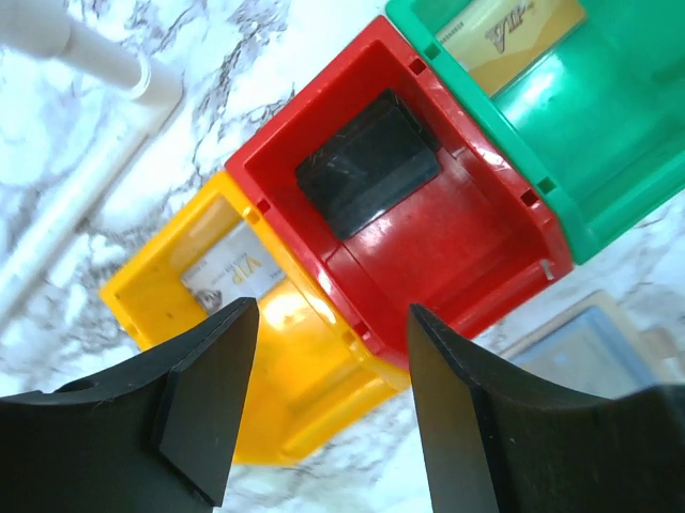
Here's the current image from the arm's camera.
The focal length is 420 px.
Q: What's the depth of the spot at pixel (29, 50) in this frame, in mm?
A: 202 mm
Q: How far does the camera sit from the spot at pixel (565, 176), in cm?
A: 27.3 cm
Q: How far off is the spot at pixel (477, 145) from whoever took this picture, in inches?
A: 8.4 in
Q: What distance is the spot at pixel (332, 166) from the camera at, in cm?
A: 29.3 cm
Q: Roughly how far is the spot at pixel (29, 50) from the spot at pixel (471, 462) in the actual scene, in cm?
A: 25.9 cm
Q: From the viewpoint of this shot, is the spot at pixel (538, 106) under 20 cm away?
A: no
